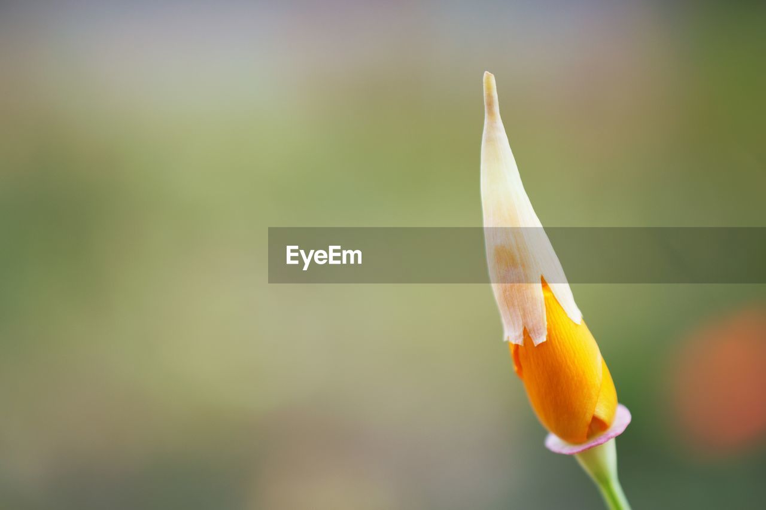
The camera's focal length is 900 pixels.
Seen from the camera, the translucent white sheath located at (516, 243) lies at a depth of 8.1 cm.
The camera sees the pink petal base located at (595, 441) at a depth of 8.9 cm.
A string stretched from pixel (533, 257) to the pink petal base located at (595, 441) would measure 2.1 cm.
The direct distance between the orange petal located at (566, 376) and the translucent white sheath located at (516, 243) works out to 1.4 cm.
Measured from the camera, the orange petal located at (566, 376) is 8.5 cm away.
